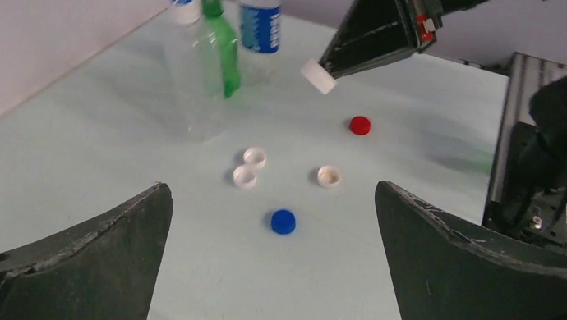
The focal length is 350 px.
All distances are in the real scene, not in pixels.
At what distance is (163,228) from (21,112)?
0.577 metres

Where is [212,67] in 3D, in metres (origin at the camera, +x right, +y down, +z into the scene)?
(-0.089, -0.116, 0.435)

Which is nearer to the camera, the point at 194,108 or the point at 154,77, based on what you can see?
the point at 194,108

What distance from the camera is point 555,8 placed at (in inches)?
23.52

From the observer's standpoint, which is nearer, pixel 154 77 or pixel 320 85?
pixel 320 85

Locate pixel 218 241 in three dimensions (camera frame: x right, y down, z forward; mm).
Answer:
(-77, 97, 420)

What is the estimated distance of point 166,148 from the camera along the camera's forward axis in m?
0.513

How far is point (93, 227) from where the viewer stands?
0.093 meters

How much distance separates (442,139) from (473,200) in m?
0.107

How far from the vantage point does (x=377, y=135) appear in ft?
1.751

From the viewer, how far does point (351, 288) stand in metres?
0.389

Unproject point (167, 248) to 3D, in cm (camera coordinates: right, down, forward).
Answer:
(-13.6, 10.3, 41.4)

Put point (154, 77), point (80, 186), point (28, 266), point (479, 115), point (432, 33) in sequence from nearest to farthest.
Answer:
1. point (28, 266)
2. point (432, 33)
3. point (80, 186)
4. point (479, 115)
5. point (154, 77)

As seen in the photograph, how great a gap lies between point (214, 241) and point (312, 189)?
0.141 meters

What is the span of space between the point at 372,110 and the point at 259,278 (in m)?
0.325

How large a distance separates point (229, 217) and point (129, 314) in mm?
336

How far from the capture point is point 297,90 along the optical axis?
23.60 inches

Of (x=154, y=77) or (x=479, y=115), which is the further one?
(x=154, y=77)

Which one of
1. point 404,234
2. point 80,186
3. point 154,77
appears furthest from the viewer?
point 154,77

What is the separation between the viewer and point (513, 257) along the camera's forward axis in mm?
75

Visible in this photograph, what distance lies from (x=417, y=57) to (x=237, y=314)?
556 mm

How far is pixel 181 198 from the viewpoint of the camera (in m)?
0.457

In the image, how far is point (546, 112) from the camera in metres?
0.401
